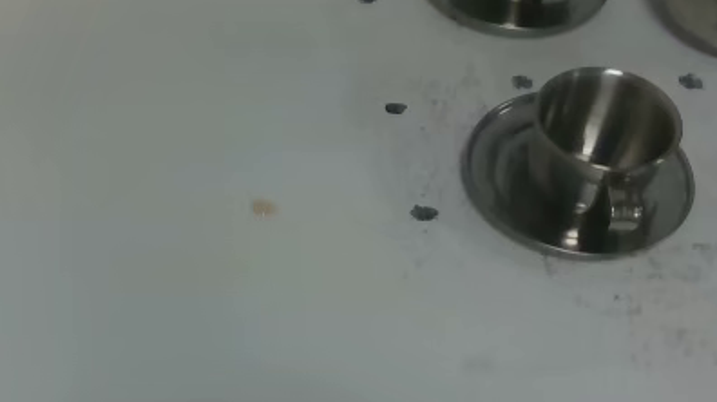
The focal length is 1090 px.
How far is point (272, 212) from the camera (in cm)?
46.9
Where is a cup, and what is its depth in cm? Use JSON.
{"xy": [609, 127], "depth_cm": 46.1}
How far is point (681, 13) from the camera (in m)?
0.53
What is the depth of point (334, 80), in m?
0.51
